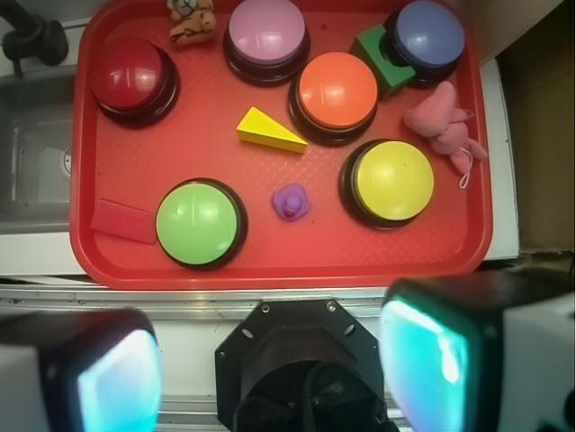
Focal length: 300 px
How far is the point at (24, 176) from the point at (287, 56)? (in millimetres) 298
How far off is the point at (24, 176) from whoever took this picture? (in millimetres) 295
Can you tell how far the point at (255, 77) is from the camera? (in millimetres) 291
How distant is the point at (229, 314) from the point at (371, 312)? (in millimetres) 136
